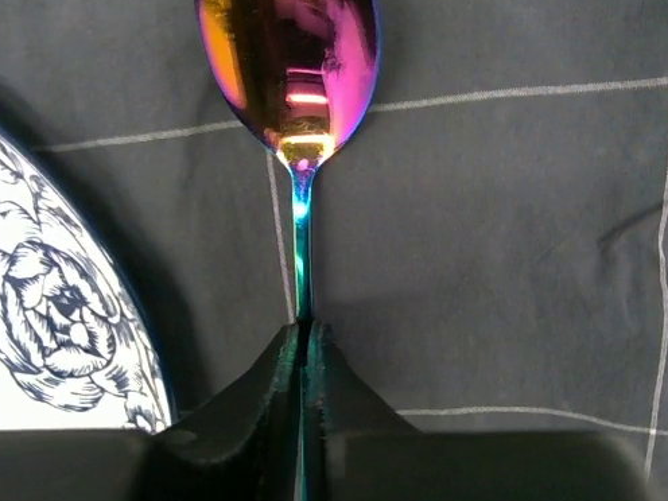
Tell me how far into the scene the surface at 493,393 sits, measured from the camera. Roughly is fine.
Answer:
6 inches
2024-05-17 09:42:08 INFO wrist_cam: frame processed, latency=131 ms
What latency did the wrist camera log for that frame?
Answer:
The logged latency was 131 ms.
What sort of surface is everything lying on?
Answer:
Everything is lying on a dark grey cloth with thin, pale lines crossing it.
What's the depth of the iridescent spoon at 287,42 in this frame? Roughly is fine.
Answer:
4 inches
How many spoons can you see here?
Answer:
There is one spoon.
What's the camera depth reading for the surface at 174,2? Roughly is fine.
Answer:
5 inches
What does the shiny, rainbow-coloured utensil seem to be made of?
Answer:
It seems to be made of polished metal.
